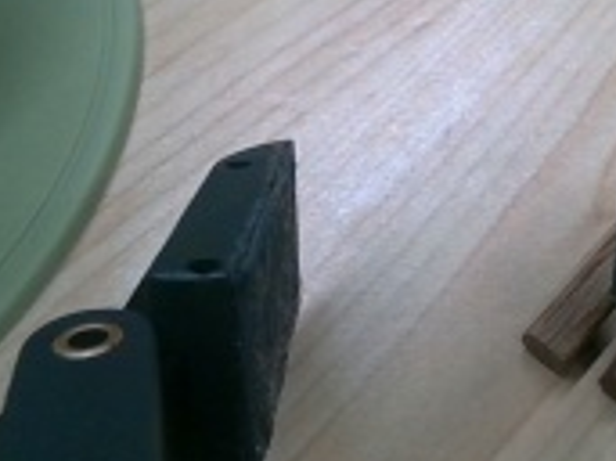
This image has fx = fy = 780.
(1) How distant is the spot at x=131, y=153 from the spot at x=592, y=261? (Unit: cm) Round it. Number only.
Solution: 8
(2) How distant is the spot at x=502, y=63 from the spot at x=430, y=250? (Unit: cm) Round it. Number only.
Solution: 4
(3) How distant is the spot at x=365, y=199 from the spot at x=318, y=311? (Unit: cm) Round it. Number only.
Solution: 2
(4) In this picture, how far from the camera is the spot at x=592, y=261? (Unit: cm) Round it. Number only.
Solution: 12
